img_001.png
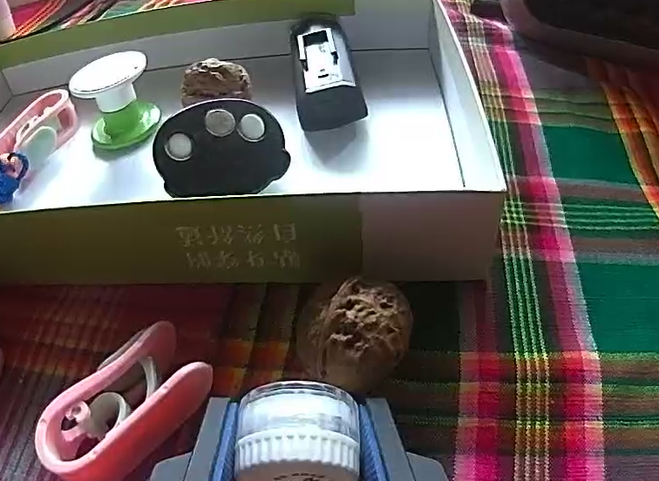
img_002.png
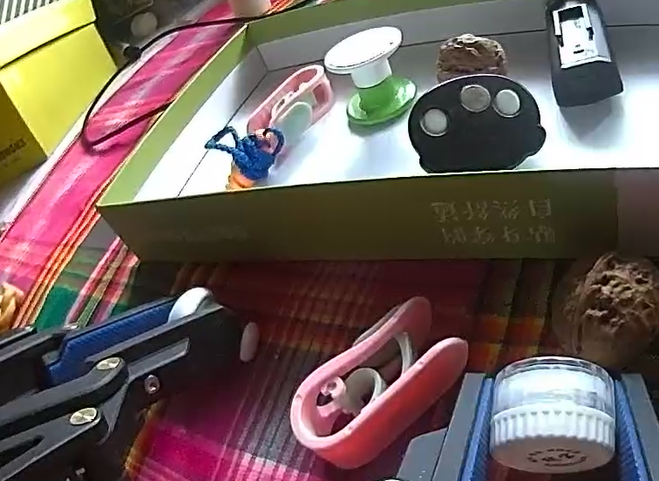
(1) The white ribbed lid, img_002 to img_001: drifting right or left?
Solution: left
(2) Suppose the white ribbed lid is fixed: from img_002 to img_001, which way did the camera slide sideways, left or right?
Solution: right
